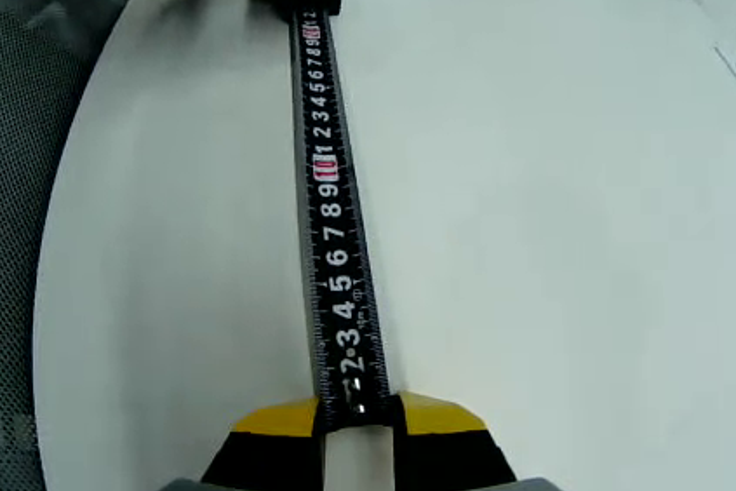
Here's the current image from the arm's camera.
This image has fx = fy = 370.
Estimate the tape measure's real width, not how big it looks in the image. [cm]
approx. 2.3 cm
